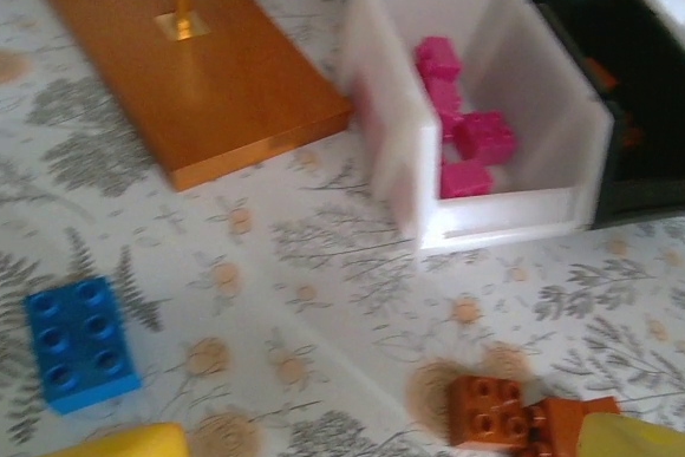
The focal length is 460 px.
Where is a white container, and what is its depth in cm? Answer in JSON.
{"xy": [520, 72], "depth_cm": 30.2}
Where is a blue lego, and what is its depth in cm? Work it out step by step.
Pixel: (84, 361)
Opposite edges: (61, 287), (96, 403)
Apparent span = √((96 - 61)² + (403 - 287)²) = 121 px
Actual span ≈ 5.0 cm
Distance = focal length · actual span / apparent span = 460 · 5.0 / 121 = 19.0 cm
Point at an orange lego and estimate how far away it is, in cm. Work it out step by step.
Pixel: (485, 419)
Opposite edges: (449, 412), (522, 412)
Apparent span = 522 - 449 = 73 px
Actual span ≈ 3.5 cm
Distance = focal length · actual span / apparent span = 460 · 3.5 / 73 = 22.1 cm
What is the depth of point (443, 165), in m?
0.268
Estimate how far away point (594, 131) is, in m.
0.258
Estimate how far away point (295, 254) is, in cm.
25.1
